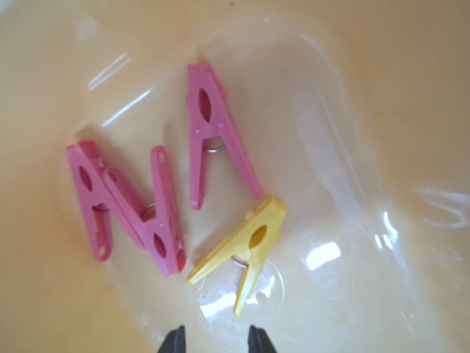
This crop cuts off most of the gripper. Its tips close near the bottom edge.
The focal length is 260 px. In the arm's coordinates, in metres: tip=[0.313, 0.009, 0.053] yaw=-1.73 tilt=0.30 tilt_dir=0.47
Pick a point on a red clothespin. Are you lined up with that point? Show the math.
Red clothespin: at (212, 122)
Where the gripper would land: (233, 287)
Error right in the picture ≈ -0.008 m
Error up in the picture ≈ 0.074 m
Picture right, in the arm's axes = (cos(yaw), sin(yaw)) = (cos(-1.73), sin(-1.73)) = (-0.159, -0.987)
Picture up, in the arm's axes = (-sin(yaw), cos(yaw)) = (0.987, -0.159)
Move = error right × picture right + error up × picture up = -0.008 × (-0.159, -0.987) + 0.074 × (0.987, -0.159) = (0.074, -0.004) m
Goal = tip + move = (0.313, 0.009) + (0.074, -0.004) = (0.387, 0.005) m
Length of the move = √(0.074² + (-0.004)²) = 0.074 m
Lined up (within 0.02 m)? 0.074 ≥ 0.02, so no
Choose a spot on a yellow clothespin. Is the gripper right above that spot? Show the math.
Yellow clothespin: at (247, 243)
Where the gripper would land: (233, 287)
Error right in the picture ≈ 0.007 m
Error up in the picture ≈ 0.024 m
Picture right, in the arm's axes = (cos(yaw), sin(yaw)) = (cos(-1.73), sin(-1.73)) = (-0.159, -0.987)
Picture up, in the arm's axes = (-sin(yaw), cos(yaw)) = (0.987, -0.159)
Move = error right × picture right + error up × picture up = 0.007 × (-0.159, -0.987) + 0.024 × (0.987, -0.159) = (0.023, -0.011) m
Goal = tip + move = (0.313, 0.009) + (0.023, -0.011) = (0.336, -0.002) m
Length of the move = √(0.023² + (-0.011)²) = 0.025 m
Lined up (within 0.02 m)? 0.025 ≥ 0.02, so no
